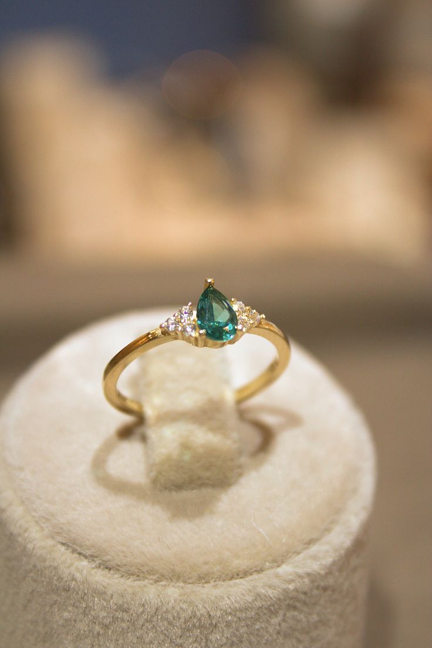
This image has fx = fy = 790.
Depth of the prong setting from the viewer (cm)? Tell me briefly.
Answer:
7.8 cm from the camera.
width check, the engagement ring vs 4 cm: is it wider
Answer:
No.
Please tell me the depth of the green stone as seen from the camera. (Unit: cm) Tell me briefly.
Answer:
7.9 cm, roughly.
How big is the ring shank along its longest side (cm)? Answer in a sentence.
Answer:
It's 2.0 cm long.
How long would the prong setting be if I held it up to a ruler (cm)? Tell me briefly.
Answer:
Around 1.0 cm long.
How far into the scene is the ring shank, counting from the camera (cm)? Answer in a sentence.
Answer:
It's about 7.9 cm away.
